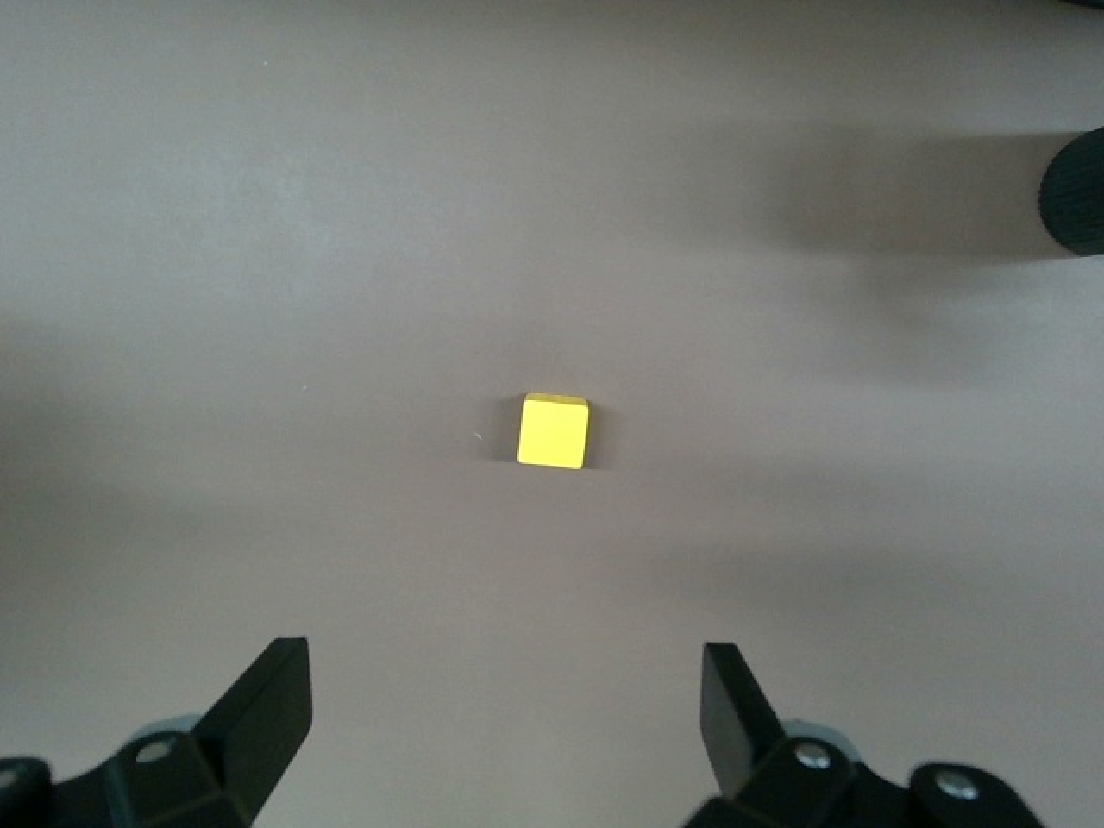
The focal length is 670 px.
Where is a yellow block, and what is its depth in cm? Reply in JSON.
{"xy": [554, 421], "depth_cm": 51.4}
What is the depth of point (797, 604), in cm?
58.1
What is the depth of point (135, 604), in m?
0.588
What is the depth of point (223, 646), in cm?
59.3
